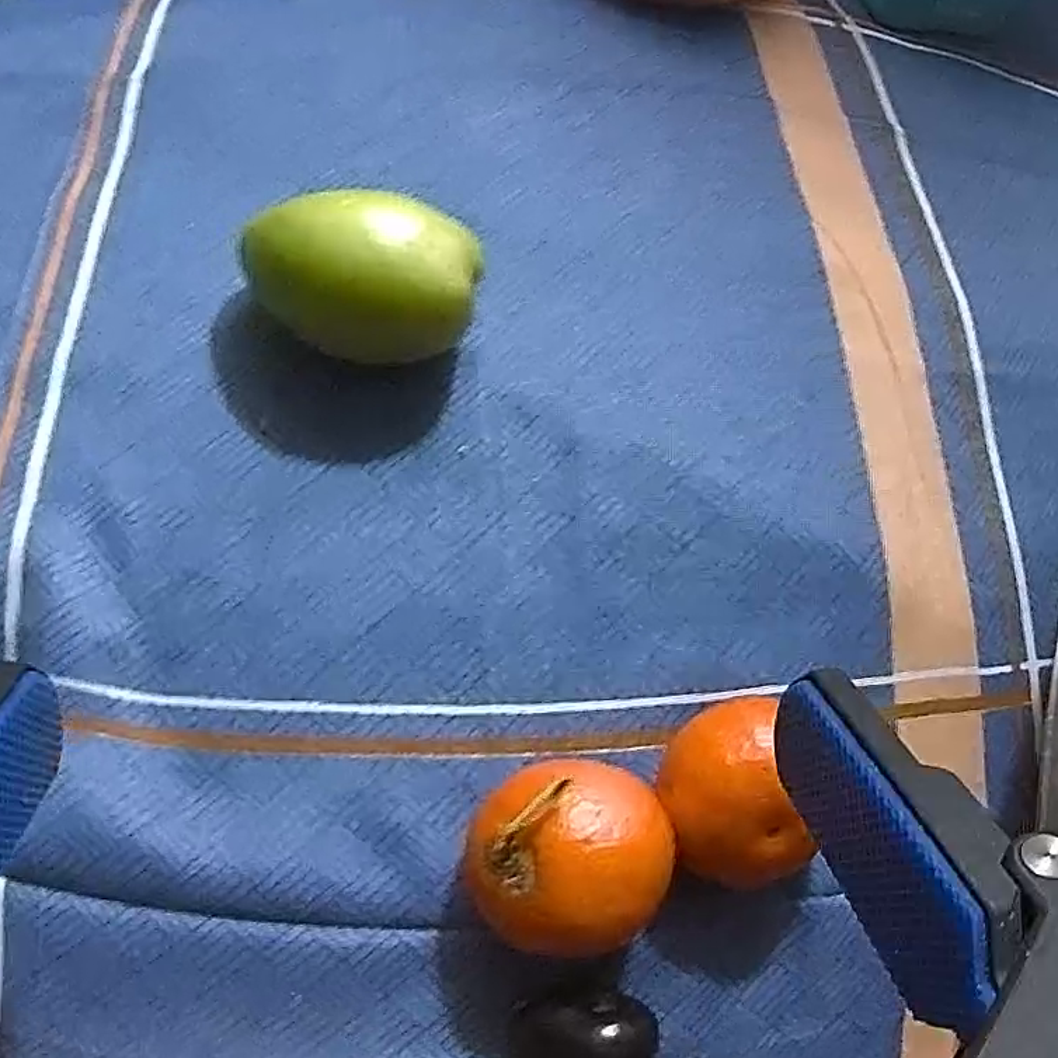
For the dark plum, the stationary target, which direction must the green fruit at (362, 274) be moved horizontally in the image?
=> Right.
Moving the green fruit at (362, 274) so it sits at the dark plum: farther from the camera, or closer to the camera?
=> Closer.
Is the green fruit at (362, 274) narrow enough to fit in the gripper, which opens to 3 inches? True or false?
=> True.
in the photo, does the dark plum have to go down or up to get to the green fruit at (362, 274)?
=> Up.
